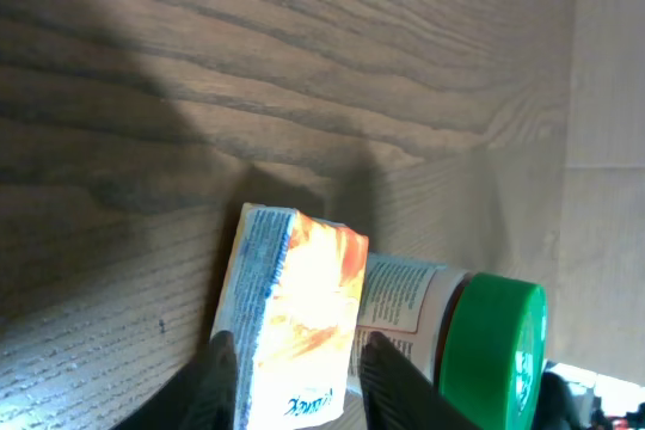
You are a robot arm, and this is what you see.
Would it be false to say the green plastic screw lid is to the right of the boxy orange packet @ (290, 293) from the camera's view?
No
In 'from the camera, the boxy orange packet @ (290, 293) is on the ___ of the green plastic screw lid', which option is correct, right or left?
Left
